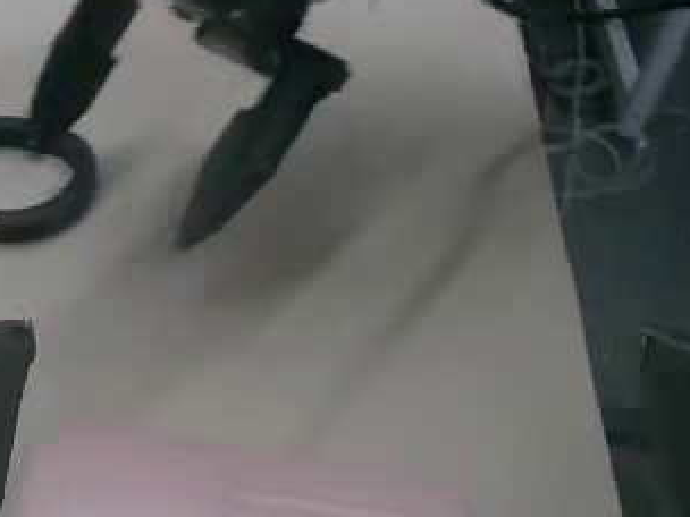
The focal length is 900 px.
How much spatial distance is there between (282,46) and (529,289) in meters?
0.13

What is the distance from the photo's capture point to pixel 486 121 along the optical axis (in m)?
0.42

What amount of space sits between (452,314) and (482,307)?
1.2 centimetres

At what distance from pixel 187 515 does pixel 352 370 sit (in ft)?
0.45

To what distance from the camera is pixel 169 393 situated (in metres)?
0.29

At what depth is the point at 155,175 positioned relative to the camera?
1.210 feet

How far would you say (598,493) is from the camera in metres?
0.29

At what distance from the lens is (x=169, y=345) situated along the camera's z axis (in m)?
0.31

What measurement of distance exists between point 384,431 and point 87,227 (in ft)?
0.47

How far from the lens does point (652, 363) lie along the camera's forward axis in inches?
3.92

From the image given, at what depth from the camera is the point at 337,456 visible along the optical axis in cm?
28.6

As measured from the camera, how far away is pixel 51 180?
0.36 metres

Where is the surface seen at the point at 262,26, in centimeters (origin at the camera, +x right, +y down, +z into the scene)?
(-2.8, -7.7, 29.9)

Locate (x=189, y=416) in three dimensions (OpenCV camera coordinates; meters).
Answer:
(-0.051, 0.052, 0.290)

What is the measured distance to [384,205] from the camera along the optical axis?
14.61 inches

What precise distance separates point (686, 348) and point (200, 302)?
0.810 ft

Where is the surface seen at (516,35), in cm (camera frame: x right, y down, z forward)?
(8.6, -11.3, 46.9)
